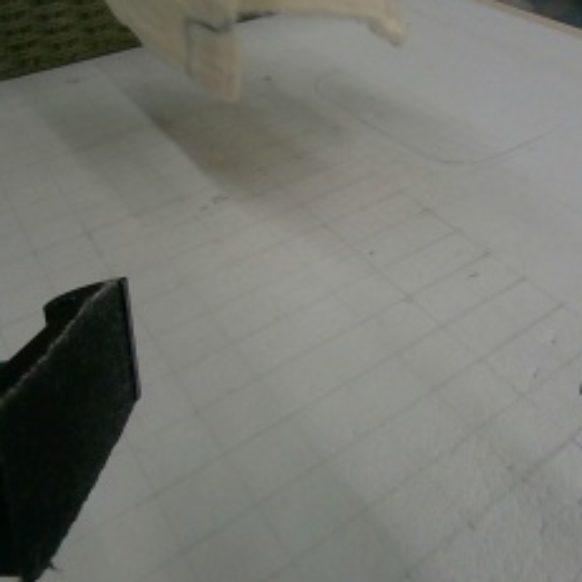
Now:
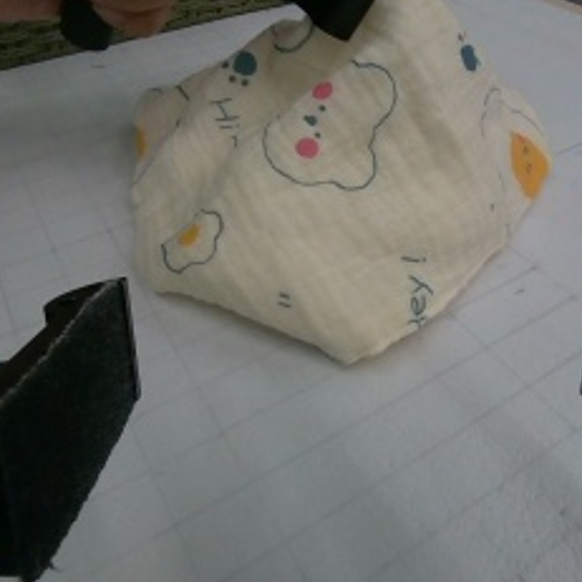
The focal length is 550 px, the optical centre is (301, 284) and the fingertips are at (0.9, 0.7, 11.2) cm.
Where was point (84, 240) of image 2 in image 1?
[63, 242]
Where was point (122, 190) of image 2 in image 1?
[99, 195]
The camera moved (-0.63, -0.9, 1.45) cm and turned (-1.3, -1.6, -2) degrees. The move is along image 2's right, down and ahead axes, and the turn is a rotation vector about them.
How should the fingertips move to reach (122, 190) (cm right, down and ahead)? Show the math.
Same point in image 1: (99, 195)
Lens distortion: small, but there's too little parallax to triangulate reliably
Depth ≈ 26.5 cm
Right of the camera = (x - centre x) · depth / focal length = (122 - 301) · 26.5 / 550 = -8.6 cm
Down from the camera = (y - centre y) · depth / focal length = (190 - 284) · 26.5 / 550 = -4.5 cm
Offset = (right, down, depth) - fingertips = (-8.6, -4.5, 26.5) - (0.9, 0.7, 11.2) = (-9.5, -5.2, 15.3) cm
Between the fingers? no
